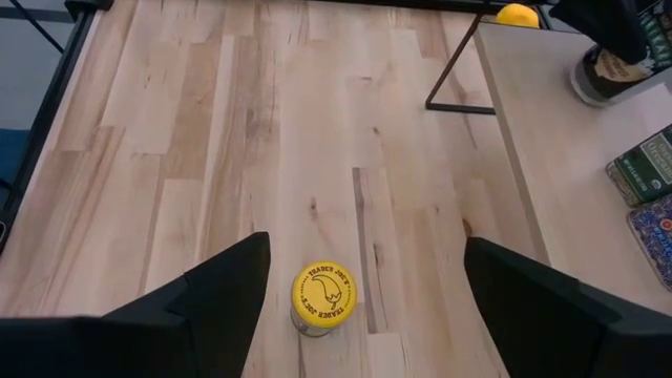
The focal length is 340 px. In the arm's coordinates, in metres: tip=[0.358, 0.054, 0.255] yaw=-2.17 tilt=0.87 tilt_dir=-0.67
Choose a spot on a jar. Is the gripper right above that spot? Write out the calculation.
Jar: at (322, 294)
Going straight down, the gripper lands at: (333, 322)
Gap right in the image ≈ -0.008 m
Gap up in the image ≈ 0.019 m
Image right, in the arm's axes = (cos(yaw), sin(yaw)) = (cos(-2.17), sin(-2.17)) = (-0.564, -0.826)
Image up, in the arm's axes = (-sin(yaw), cos(yaw)) = (0.826, -0.564)
Move = gap right * image right + gap up * image up = -0.008 * (-0.564, -0.826) + 0.019 * (0.826, -0.564) = (0.020, -0.004) m
Goal = tip + move = (0.358, 0.054) + (0.020, -0.004) = (0.378, 0.050) m
Length of the move = sqrt(0.020^2 + (-0.004)^2) = 0.02040 m
Lined up (within 0.02 m)? 0.02040 >= 0.02, so no
